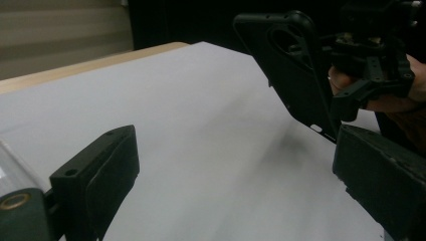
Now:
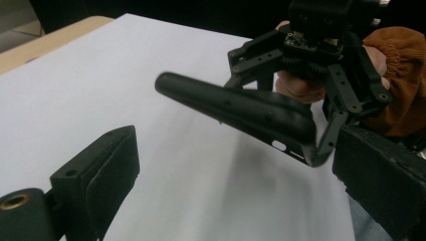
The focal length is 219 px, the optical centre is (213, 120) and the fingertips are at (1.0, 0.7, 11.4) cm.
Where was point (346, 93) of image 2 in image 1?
[374, 72]
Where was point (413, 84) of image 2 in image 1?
out of view
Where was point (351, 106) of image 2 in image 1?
[374, 78]
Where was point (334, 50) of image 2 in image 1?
[374, 45]
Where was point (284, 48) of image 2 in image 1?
[334, 45]
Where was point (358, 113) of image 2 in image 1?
[379, 83]
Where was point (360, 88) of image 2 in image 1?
[392, 74]
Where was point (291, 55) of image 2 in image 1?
[339, 51]
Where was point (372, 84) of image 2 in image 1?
[400, 68]
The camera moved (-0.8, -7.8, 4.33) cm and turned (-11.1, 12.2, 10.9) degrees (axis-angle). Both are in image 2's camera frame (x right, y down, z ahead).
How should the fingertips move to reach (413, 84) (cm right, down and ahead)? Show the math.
Same point in image 1: out of view, so can't triangulate
Estimated depth: about 25.4 cm
Right of the camera: about 23.5 cm
Down from the camera: about -4.2 cm
Offset = (right, down, depth) - fingertips = (23.5, -4.2, 25.4) - (1.0, 0.7, 11.4) = (22.5, -4.9, 14.0) cm
If I closed now, would that point be between the fingertips? no
